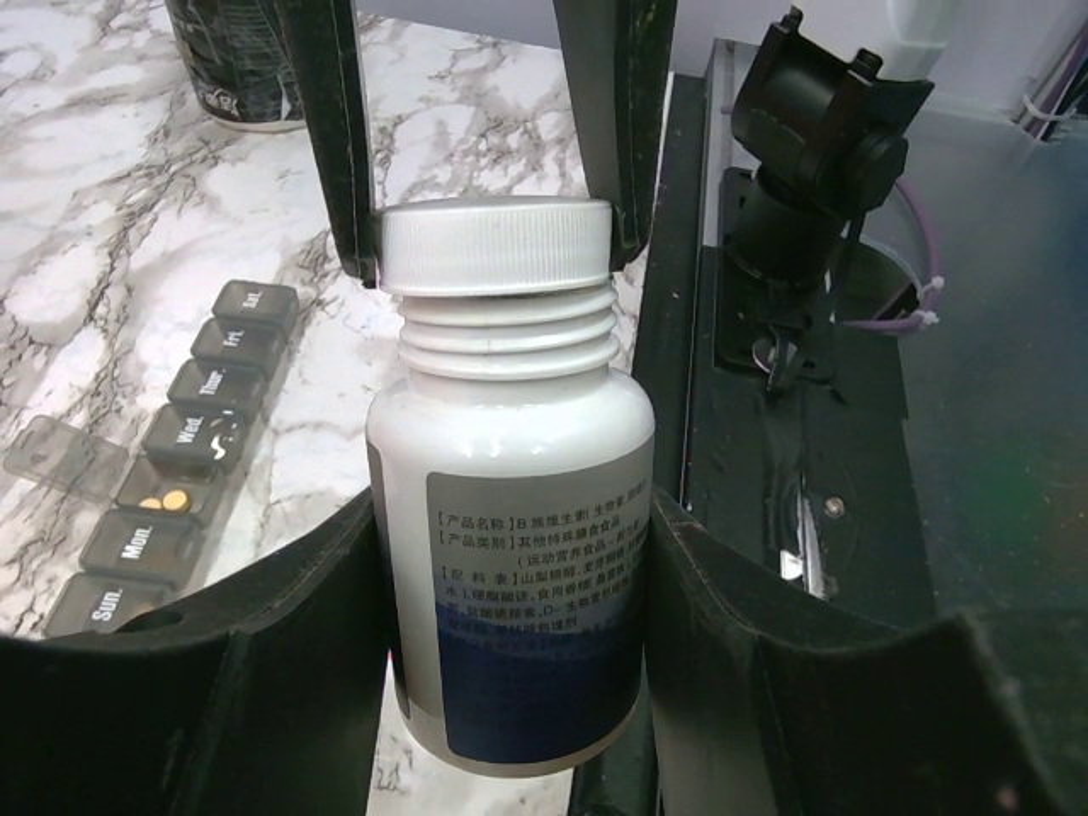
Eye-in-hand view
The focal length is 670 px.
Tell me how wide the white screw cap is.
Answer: 1.3 centimeters
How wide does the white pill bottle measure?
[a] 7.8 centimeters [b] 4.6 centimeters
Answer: b
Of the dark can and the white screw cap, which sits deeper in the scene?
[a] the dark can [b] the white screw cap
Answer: a
